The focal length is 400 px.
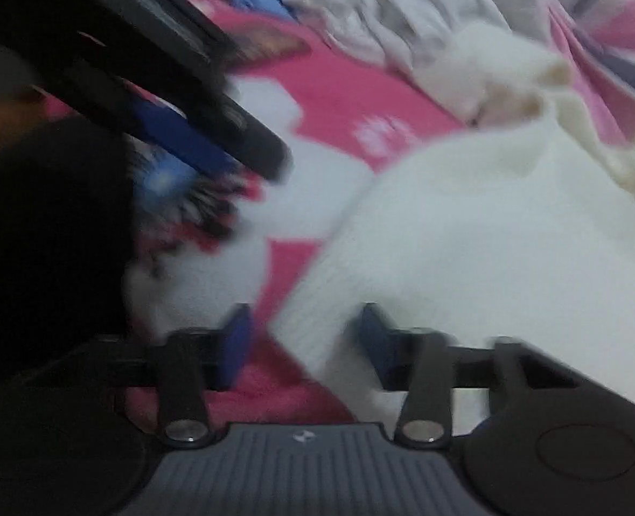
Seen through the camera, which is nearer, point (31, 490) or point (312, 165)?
point (31, 490)

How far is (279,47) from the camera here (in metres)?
0.37

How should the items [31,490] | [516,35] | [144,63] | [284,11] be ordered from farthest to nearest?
[284,11]
[516,35]
[144,63]
[31,490]

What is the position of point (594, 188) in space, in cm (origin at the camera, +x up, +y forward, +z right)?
(5.7, 29.8, 25.3)

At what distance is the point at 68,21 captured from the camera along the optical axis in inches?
3.35

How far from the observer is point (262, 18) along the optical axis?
0.45 meters

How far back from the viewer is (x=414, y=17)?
386 mm

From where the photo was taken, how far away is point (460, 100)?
362mm

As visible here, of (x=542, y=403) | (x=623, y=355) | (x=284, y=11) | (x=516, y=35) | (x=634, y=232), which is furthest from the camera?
(x=284, y=11)

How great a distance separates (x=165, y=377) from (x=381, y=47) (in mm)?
423

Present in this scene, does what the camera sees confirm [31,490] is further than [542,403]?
No

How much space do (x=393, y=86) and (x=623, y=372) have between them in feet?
1.11

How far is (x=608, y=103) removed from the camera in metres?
0.37

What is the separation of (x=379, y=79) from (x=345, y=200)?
0.759 ft

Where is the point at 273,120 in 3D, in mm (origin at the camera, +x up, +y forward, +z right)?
(95, 268, -31)

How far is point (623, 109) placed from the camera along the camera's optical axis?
1.147 ft

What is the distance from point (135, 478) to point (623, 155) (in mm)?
459

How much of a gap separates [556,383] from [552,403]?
0.044ft

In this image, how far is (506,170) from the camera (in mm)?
276

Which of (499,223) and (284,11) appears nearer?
(499,223)

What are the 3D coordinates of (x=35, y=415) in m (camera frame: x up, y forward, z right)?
(-0.029, 0.054, -0.049)

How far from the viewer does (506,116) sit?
1.057ft

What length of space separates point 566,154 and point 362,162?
0.21m
